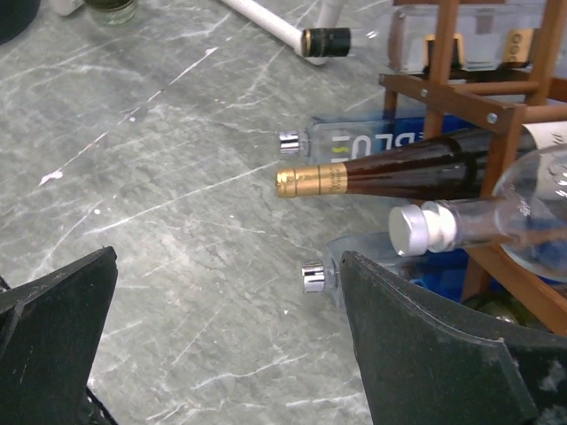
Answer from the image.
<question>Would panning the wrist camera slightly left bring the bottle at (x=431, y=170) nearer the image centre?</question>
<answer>No.</answer>
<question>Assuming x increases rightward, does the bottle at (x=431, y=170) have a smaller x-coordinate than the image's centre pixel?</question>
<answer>No.</answer>
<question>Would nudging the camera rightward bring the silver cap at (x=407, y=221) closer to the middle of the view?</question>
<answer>Yes.</answer>
